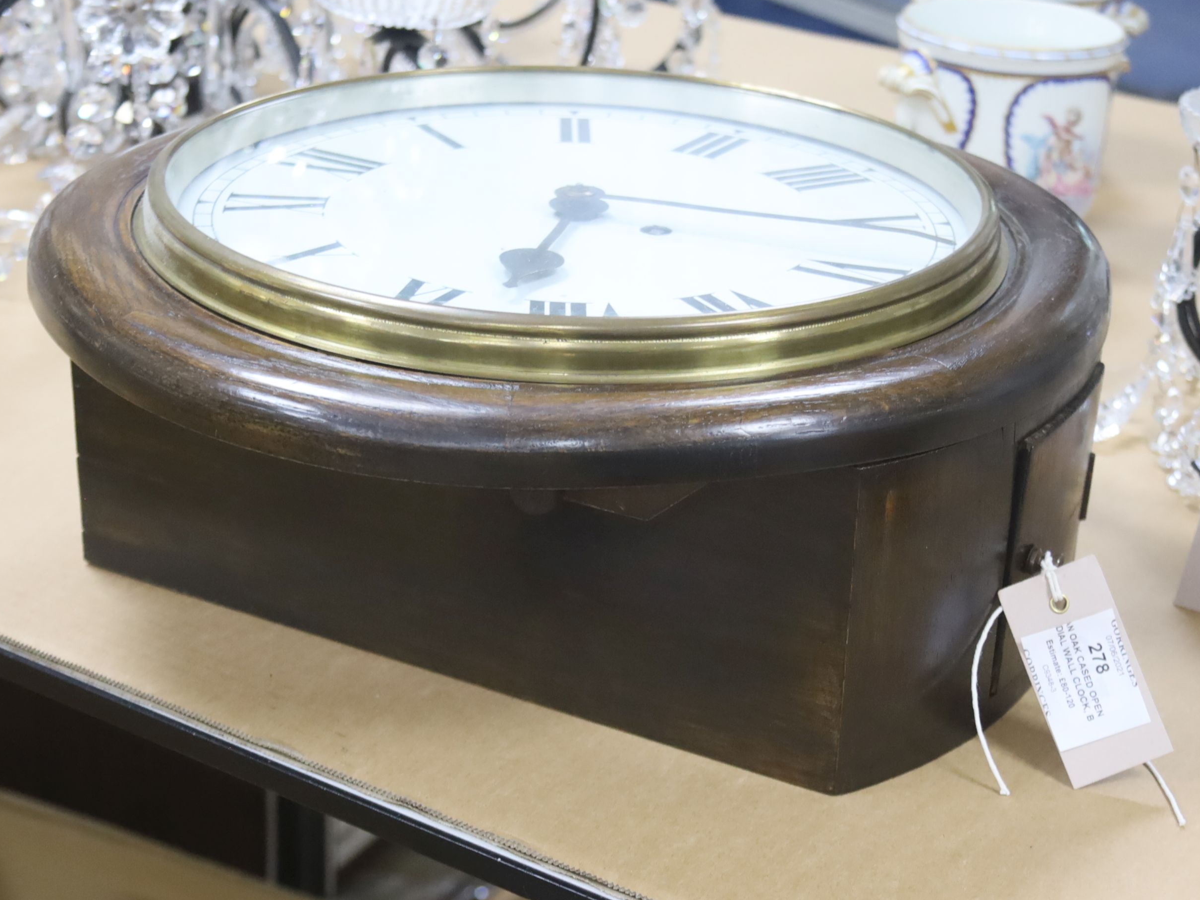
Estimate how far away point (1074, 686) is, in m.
0.782
